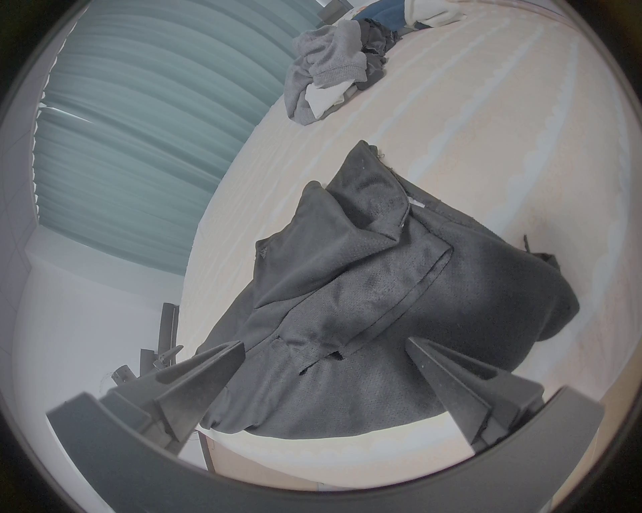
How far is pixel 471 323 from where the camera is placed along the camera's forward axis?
0.070 m

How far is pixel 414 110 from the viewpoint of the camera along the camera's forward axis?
14.1 cm

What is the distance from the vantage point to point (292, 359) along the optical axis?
0.146m

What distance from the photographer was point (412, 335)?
0.090m

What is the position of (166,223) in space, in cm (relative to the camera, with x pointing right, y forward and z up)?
(-165.8, 147.1, 35.3)

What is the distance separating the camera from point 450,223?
0.312 feet

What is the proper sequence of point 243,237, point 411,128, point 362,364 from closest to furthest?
1. point 362,364
2. point 411,128
3. point 243,237

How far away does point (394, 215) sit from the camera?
118mm

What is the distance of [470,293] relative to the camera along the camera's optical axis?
7.5cm

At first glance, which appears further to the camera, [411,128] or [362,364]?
[411,128]

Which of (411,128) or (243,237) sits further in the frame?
(243,237)

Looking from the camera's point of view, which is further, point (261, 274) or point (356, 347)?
point (261, 274)

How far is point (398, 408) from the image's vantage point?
0.256 feet

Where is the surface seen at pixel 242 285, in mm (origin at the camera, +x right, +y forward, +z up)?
(-134, 283, -49)

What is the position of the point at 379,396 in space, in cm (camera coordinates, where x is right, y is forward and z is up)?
(3.7, 8.8, -8.8)

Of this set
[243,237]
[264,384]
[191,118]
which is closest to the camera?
[264,384]

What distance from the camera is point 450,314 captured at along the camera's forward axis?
79 millimetres

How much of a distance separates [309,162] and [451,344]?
27.7 centimetres

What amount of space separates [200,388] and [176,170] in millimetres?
1818

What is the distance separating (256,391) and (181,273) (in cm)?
272.3

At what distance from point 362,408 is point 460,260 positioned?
11.4 centimetres

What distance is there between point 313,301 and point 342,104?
0.328 metres

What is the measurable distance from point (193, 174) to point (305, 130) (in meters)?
1.514
